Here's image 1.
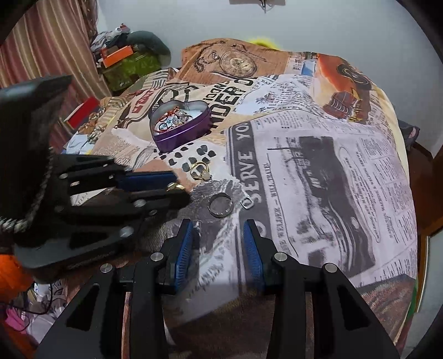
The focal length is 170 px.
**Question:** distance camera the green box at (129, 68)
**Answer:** About 113.6 centimetres

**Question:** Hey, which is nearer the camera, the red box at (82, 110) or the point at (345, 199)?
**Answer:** The point at (345, 199)

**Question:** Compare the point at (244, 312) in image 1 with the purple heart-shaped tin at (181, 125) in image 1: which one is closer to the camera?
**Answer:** The point at (244, 312) in image 1

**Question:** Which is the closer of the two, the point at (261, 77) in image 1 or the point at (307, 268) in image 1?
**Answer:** The point at (307, 268) in image 1

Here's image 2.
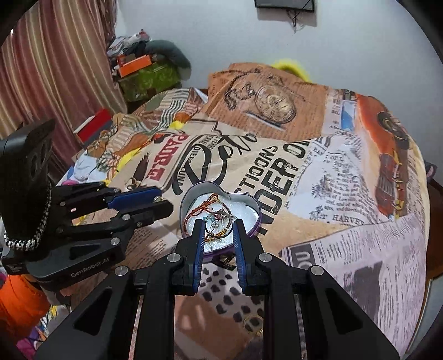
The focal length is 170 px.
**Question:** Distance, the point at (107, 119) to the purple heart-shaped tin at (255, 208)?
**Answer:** About 117.4 centimetres

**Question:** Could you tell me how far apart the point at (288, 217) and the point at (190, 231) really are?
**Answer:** About 12.9 centimetres

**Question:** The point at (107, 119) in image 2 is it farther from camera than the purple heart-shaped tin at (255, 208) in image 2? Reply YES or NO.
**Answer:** YES

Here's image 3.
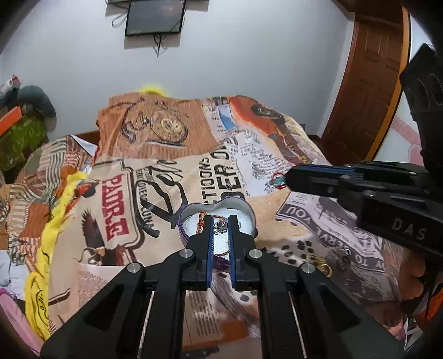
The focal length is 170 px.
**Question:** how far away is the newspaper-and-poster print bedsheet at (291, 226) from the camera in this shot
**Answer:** About 21.3 centimetres

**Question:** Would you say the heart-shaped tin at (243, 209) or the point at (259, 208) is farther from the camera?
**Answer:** The point at (259, 208)

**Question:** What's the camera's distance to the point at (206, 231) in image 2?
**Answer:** About 19.6 centimetres

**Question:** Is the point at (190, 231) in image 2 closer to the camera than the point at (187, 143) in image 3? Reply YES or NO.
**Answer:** YES

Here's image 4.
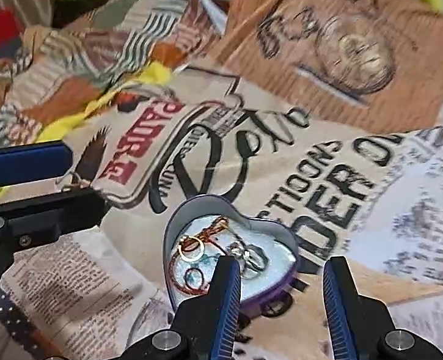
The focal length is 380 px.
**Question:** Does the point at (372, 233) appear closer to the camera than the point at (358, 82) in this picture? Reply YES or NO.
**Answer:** YES

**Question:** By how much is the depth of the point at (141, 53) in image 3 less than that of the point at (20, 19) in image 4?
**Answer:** 60.7 centimetres

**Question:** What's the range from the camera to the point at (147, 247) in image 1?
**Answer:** About 11.8 centimetres

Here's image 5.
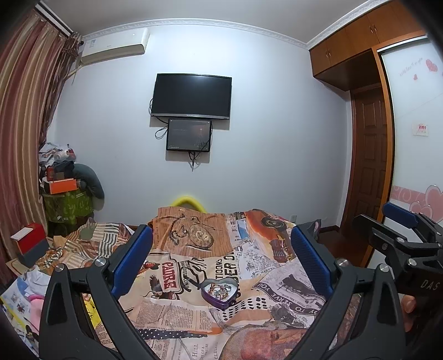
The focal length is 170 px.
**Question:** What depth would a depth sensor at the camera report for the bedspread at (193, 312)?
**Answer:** About 31.3 centimetres

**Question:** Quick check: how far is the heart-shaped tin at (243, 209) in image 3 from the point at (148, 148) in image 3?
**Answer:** About 32.0 centimetres

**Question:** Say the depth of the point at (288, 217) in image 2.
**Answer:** About 20.9 centimetres

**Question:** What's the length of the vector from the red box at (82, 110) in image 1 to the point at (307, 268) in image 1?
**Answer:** About 137.5 centimetres

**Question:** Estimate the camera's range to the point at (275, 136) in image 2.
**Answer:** About 41.4 centimetres

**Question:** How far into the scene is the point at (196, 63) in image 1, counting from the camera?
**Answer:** About 48.7 centimetres

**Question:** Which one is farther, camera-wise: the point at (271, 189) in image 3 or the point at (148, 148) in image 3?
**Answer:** The point at (148, 148) in image 3

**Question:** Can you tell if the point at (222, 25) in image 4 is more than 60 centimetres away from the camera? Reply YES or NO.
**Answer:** YES

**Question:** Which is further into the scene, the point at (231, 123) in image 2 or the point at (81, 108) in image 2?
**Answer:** The point at (81, 108) in image 2

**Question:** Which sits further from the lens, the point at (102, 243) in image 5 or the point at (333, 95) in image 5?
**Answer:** The point at (333, 95) in image 5

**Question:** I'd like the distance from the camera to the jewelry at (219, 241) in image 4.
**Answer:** About 28.3 centimetres

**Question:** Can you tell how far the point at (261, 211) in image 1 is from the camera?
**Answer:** About 13.4 centimetres

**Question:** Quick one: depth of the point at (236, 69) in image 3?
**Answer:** About 121.0 centimetres

